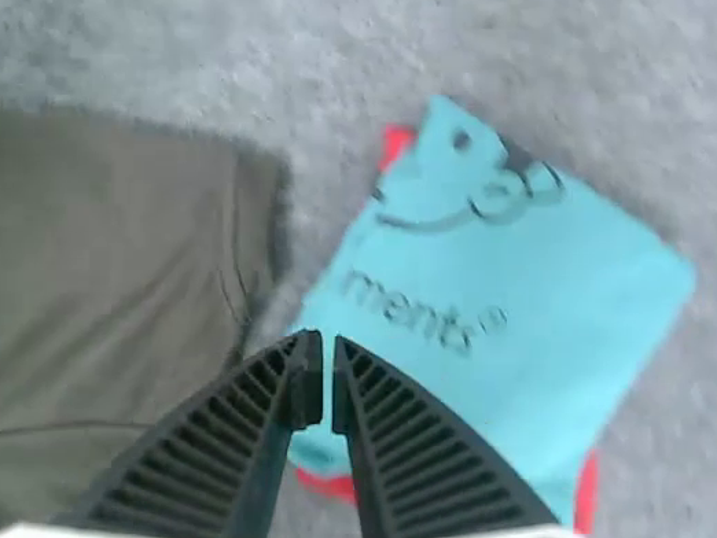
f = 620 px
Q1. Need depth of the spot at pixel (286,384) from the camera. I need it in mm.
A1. 119 mm

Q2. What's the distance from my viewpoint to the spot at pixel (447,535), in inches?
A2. 3.2 in

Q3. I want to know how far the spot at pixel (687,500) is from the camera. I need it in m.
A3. 0.350 m

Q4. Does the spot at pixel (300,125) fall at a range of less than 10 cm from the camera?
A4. nope

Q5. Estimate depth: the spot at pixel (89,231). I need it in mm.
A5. 277 mm

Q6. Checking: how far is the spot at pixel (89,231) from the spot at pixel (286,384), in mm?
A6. 195 mm

